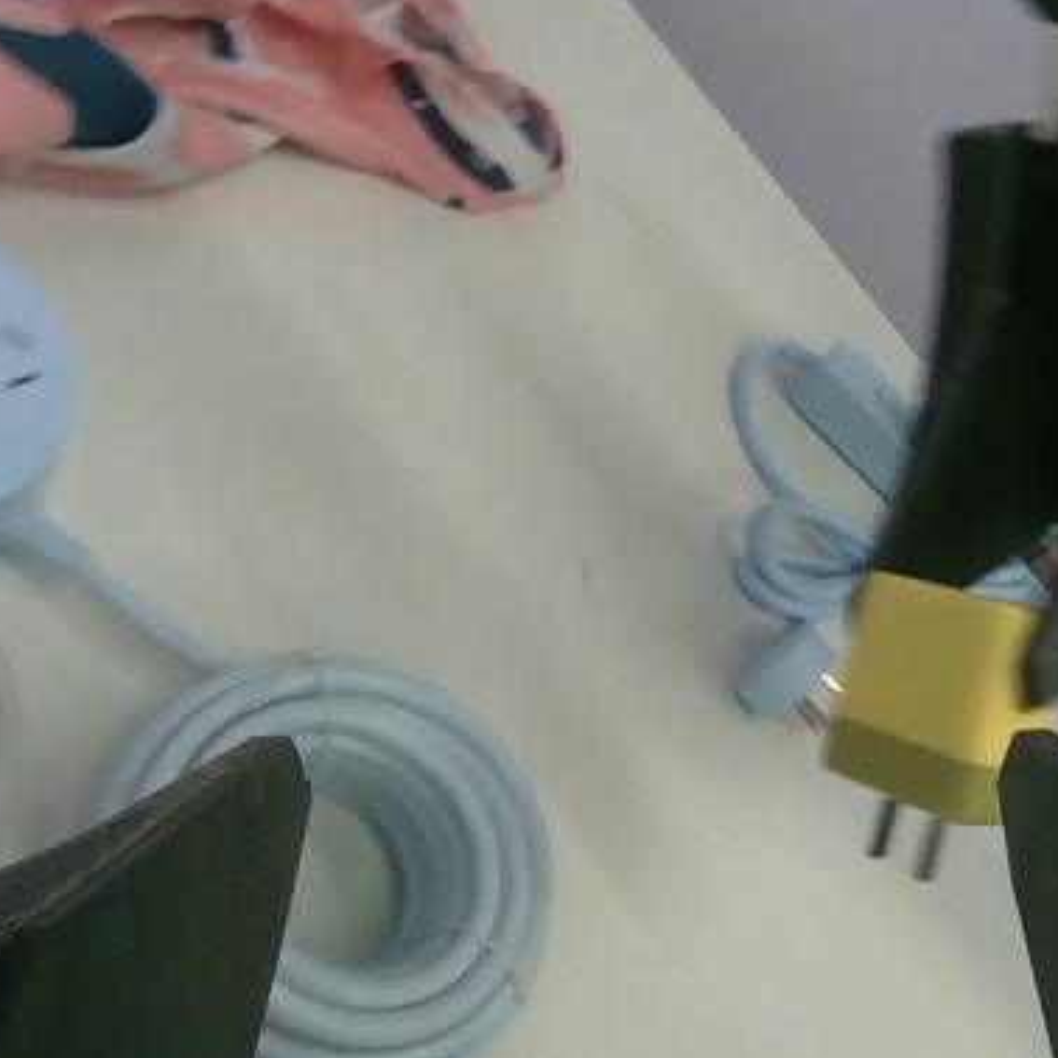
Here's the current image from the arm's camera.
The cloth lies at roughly 0.337 m from the camera.
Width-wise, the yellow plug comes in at 0.040 m.
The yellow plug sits 0.238 m from the camera.
